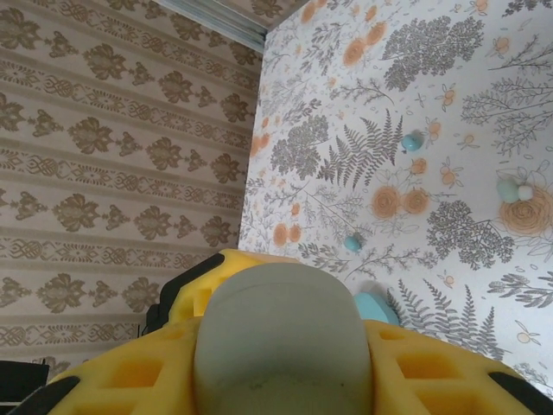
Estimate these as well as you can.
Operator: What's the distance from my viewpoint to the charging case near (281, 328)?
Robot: 70 mm
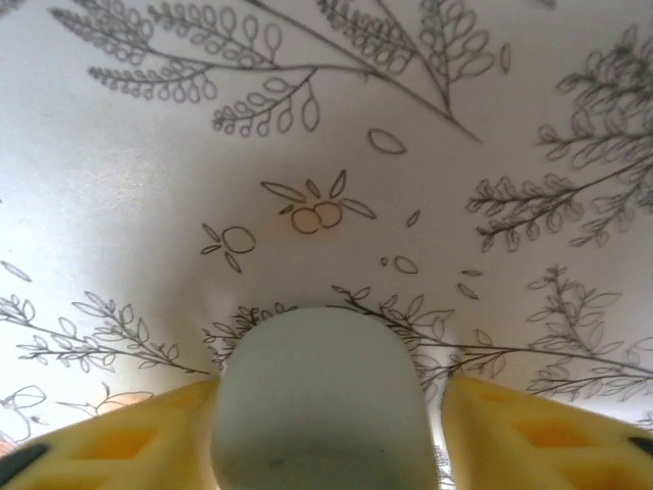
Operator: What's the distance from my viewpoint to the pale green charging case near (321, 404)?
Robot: 68 mm
